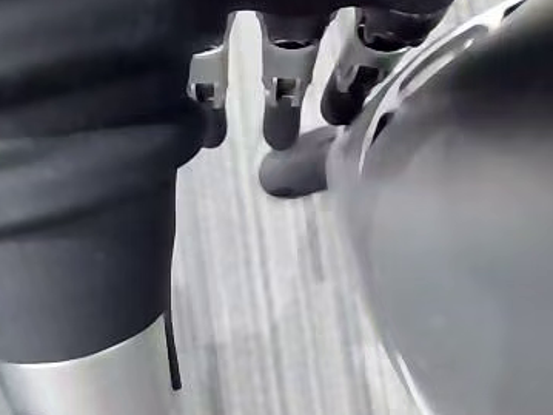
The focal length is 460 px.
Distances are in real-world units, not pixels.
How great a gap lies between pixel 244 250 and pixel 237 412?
0.687ft

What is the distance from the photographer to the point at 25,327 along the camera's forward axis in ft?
0.18

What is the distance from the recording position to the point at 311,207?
0.59 m

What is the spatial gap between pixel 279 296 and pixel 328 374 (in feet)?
0.36

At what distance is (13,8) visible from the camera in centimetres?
4.4

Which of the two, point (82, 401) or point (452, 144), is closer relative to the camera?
point (82, 401)

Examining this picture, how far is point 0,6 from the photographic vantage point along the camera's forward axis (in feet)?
0.14

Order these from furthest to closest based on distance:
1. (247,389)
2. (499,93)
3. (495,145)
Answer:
(247,389)
(495,145)
(499,93)

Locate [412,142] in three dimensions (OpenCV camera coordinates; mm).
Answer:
(38, -18, 145)

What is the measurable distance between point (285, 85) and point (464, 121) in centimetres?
6.9

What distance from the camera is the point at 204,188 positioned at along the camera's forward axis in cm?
63.0

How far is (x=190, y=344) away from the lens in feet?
1.98

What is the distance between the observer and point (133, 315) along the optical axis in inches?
2.42

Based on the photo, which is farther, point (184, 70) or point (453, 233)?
point (453, 233)

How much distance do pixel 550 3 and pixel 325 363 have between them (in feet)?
1.73

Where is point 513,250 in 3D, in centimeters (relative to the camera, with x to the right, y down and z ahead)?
(5.3, 1.0, 11.4)

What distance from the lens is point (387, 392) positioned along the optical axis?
0.54 metres

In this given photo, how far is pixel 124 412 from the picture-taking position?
6.3 cm

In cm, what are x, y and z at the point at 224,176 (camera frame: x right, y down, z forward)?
(-7.0, -4.0, 62.5)

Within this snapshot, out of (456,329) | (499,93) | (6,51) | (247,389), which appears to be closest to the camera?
(6,51)

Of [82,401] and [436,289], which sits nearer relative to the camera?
[82,401]

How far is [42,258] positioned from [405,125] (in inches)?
4.78

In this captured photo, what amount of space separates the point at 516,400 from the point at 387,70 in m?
0.10
